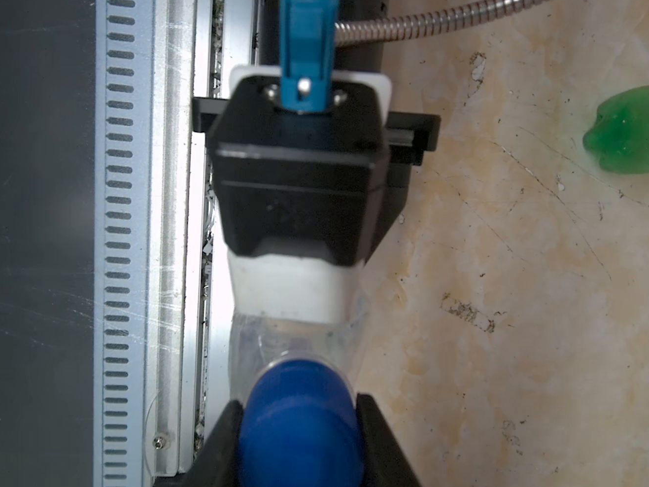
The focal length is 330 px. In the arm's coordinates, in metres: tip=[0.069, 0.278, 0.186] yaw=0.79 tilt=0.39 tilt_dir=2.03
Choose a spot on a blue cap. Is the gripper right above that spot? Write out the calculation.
Blue cap: pixel (300, 448)
Spot straight below the gripper: (302, 421)
Offset right in the picture ≈ -0.003 m
Offset up in the picture ≈ 0.007 m (measured in the arm's xy plane; from this camera angle, the point appears below the landing spot)
Picture right, in the arm's axes = (cos(yaw), sin(yaw)) = (cos(0.79), sin(0.79)) = (0.704, 0.710)
Picture up, in the arm's axes = (-sin(yaw), cos(yaw)) = (-0.710, 0.704)
Move = offset right × picture right + offset up × picture up = -0.003 × (0.704, 0.710) + 0.007 × (-0.710, 0.704) = (-0.007, 0.003) m
Goal = tip + move = (0.069, 0.278) + (-0.007, 0.003) = (0.062, 0.281) m
Distance to move = √((-0.007)² + 0.003²) = 0.008 m
Lined up (within 0.02 m)? 0.008 < 0.02, so yes
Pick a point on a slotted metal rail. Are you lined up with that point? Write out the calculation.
Slotted metal rail: pixel (121, 249)
Spot straight below the gripper: (302, 421)
Offset right in the picture ≈ -0.119 m
Offset up in the picture ≈ 0.022 m
Picture right, in the arm's axes = (cos(yaw), sin(yaw)) = (cos(0.79), sin(0.79)) = (0.704, 0.710)
Picture up, in the arm's axes = (-sin(yaw), cos(yaw)) = (-0.710, 0.704)
Move = offset right × picture right + offset up × picture up = -0.119 × (0.704, 0.710) + 0.022 × (-0.710, 0.704) = (-0.099, -0.069) m
Goal = tip + move = (0.069, 0.278) + (-0.099, -0.069) = (-0.030, 0.209) m
Distance to move = √((-0.099)² + (-0.069)²) = 0.121 m
Lined up (within 0.02 m)? 0.121 ≥ 0.02, so no
